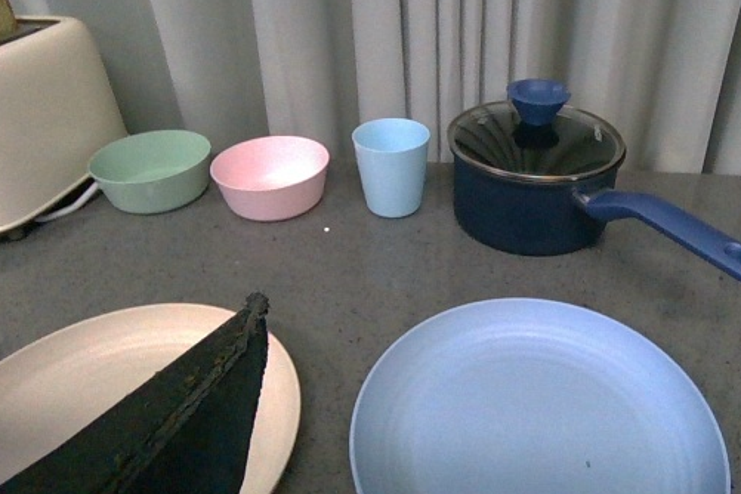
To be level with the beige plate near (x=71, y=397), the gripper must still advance 19.2 cm.
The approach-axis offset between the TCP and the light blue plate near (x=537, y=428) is 17.8 cm.
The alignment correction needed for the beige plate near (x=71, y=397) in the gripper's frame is 26.6 cm to the left and 24.6 cm down.
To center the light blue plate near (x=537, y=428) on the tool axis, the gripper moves 4.5 cm to the right and 25.6 cm down.
